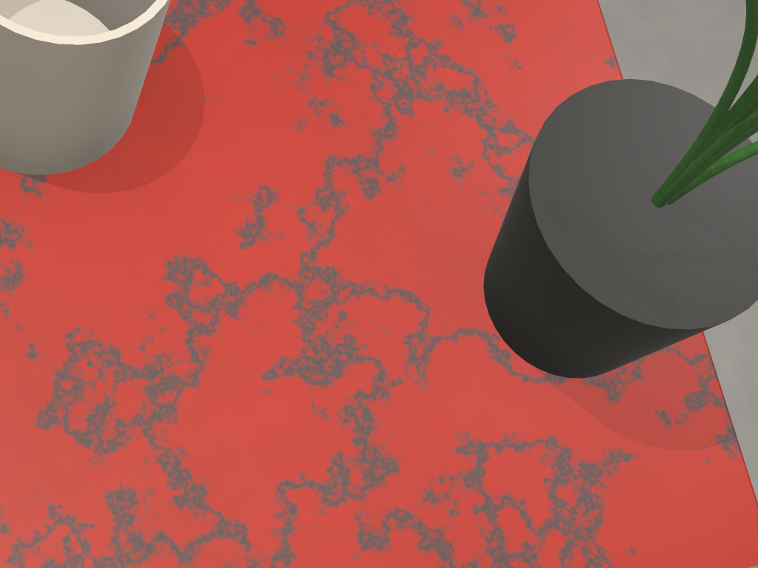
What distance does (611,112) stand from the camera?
23.40 inches

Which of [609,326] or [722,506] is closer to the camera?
[609,326]

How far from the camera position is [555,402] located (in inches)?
25.20

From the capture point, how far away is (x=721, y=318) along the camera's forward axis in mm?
573

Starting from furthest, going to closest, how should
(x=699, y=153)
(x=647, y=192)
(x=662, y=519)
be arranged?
(x=662, y=519) > (x=647, y=192) > (x=699, y=153)

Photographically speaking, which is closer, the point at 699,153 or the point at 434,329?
the point at 699,153

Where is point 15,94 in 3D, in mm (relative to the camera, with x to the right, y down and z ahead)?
(-119, -62, 567)

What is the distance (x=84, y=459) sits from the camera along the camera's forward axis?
581mm

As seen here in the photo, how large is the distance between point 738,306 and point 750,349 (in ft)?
3.017

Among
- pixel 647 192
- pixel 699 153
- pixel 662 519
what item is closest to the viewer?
pixel 699 153

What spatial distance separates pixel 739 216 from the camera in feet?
1.942

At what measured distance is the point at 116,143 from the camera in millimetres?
631

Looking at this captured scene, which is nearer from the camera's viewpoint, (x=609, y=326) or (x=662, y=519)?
(x=609, y=326)

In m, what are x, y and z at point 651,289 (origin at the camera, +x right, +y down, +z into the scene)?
(0.090, 0.002, 0.570)

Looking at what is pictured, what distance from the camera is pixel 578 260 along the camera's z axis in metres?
0.566

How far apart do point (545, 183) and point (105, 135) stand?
0.519 ft

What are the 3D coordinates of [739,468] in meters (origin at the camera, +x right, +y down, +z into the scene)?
(0.136, 0.070, 0.651)

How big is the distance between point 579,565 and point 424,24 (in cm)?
22.5

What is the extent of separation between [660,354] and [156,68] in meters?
0.221

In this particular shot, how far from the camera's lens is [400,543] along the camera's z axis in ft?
1.971

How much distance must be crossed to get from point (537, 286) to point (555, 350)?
3.9 cm

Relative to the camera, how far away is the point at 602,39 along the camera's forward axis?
71.4cm

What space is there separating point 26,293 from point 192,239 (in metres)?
0.064
